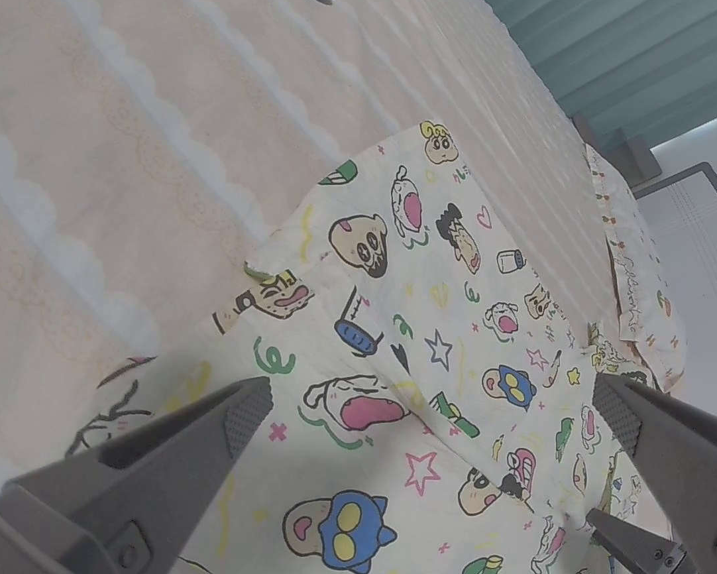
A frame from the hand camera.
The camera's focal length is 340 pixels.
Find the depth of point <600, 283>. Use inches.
That's 22.5 in.

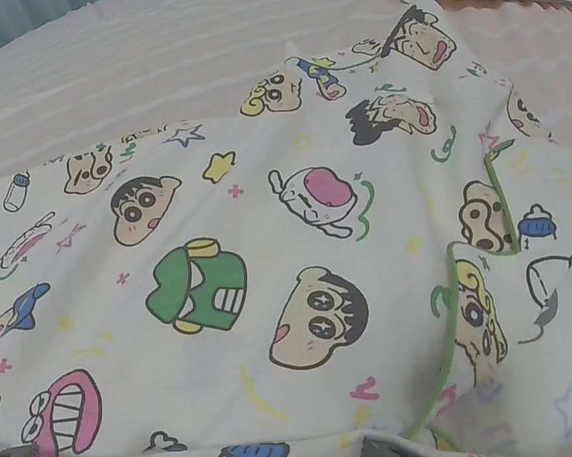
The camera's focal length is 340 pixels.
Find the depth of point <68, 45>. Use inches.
That's 21.5 in.

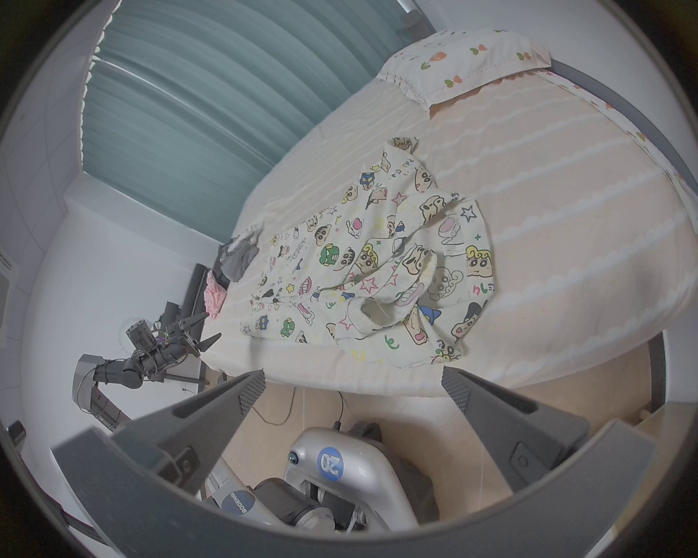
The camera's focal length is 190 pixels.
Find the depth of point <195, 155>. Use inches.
That's 50.5 in.

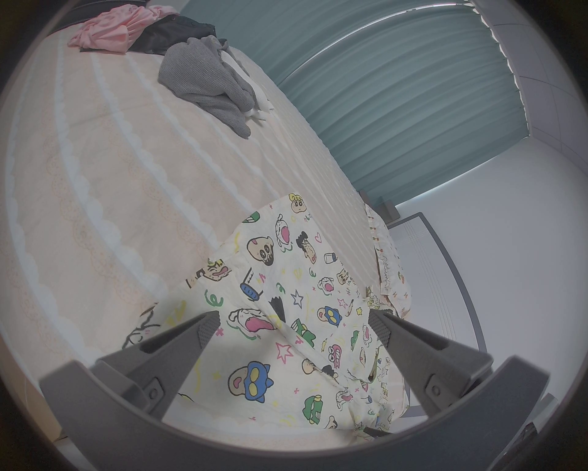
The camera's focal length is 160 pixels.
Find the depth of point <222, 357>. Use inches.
That's 4.4 in.

